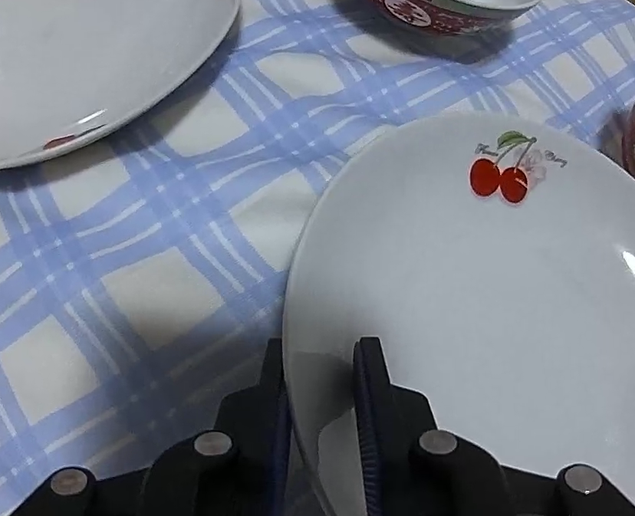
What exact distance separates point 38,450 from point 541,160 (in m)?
0.205

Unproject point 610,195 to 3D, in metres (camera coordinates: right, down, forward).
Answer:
(0.118, -0.024, 0.164)

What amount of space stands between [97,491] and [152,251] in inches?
3.62

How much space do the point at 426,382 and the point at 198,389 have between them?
0.070 m

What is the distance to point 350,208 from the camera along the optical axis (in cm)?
13.5

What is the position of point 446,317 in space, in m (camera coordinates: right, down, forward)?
(0.041, 0.019, 0.148)

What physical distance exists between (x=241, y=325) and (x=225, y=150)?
0.065 meters

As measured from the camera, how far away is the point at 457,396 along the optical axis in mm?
139

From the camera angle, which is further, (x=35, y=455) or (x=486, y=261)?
(x=486, y=261)

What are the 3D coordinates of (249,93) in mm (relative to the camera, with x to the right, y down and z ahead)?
(-28, -66, 181)

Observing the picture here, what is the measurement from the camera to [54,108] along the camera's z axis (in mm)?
169

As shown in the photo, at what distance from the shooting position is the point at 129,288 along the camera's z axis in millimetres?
143

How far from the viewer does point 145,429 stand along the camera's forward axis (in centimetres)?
13.4

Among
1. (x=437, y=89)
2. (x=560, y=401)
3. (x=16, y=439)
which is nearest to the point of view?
(x=16, y=439)

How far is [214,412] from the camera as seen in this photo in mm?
140

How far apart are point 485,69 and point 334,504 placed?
0.215 metres

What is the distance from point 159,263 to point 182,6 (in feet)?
0.438

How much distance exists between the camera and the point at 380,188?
0.142 metres

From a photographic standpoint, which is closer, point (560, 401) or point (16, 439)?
point (16, 439)

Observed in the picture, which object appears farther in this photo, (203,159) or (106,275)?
(203,159)

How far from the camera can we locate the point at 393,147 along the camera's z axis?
0.469 feet

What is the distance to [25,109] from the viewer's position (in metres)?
0.167

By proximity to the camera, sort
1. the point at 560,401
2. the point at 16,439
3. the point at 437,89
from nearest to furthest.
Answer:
1. the point at 16,439
2. the point at 560,401
3. the point at 437,89
